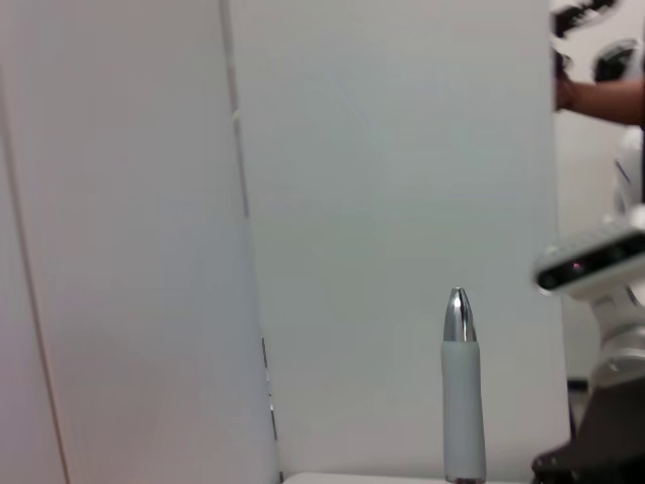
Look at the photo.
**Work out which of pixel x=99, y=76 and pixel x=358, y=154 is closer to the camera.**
Pixel x=99, y=76.

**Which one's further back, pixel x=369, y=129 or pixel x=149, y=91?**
Pixel x=369, y=129.

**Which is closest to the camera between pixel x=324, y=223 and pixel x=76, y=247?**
Pixel x=76, y=247.

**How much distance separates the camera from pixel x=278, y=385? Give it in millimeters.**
Approx. 873mm.

